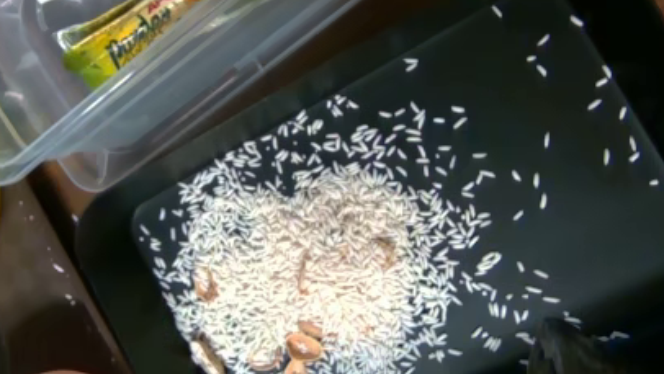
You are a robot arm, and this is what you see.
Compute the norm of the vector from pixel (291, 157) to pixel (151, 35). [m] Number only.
0.095

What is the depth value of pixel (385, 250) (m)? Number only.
0.270

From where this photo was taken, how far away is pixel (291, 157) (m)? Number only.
0.271

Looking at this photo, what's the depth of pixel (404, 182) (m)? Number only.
0.266

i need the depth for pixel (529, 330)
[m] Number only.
0.267

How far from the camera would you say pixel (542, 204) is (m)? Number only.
0.261

